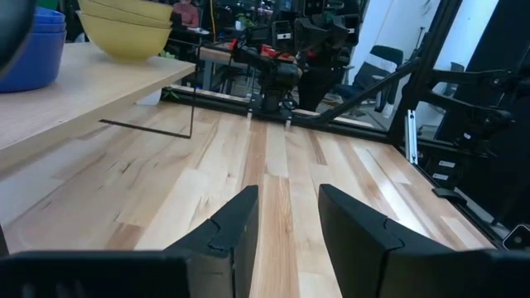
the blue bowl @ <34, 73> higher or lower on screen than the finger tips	Higher.
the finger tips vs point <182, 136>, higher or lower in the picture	Lower.
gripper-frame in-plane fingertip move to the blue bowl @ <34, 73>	Left: 20 cm and up: 4 cm.
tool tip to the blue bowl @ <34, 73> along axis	13 cm.
